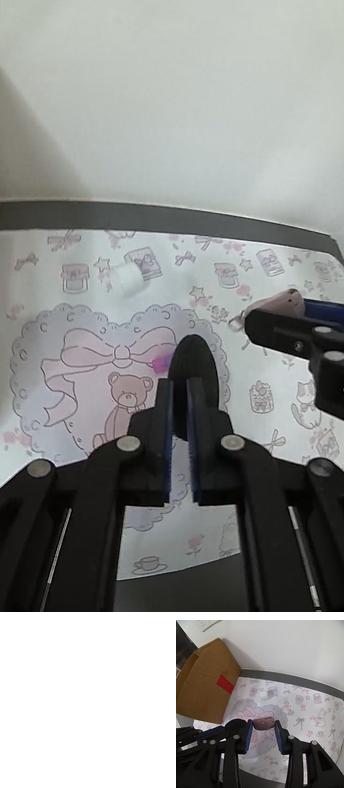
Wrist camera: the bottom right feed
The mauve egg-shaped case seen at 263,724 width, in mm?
20 mm
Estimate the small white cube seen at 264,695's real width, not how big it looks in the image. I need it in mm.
29 mm
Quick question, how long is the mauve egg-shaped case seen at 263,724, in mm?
33 mm
